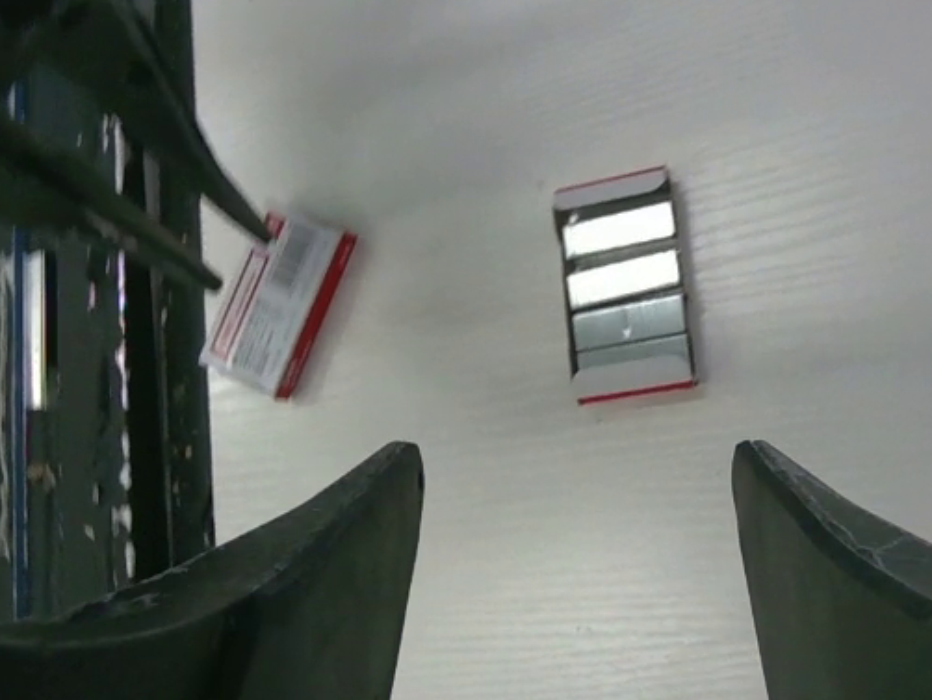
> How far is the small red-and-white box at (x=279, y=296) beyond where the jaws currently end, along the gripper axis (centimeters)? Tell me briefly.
The small red-and-white box at (x=279, y=296): 12.7cm.
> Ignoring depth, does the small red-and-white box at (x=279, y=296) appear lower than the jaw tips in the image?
No.
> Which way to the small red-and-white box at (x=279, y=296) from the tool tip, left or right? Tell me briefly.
The small red-and-white box at (x=279, y=296)? left.
